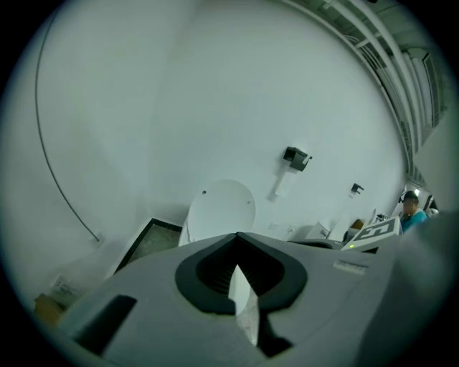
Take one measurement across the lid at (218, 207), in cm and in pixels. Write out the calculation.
True span ≈ 35.6 cm
Opposite edges: (188, 213), (254, 202)
Span in the image = √((254 - 188)² + (213 - 202)²) = 67 px
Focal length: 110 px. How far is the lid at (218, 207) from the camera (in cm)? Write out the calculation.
Depth = focal length · true span / span in the image = 110 · 35.6 / 67 = 58.4 cm
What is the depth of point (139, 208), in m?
0.73
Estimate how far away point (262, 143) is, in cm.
71.4
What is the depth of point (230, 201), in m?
0.56
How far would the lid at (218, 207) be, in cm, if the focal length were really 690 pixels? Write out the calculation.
Depth = focal length · true span / span in the image = 690 · 35.6 / 67 = 366.6 cm
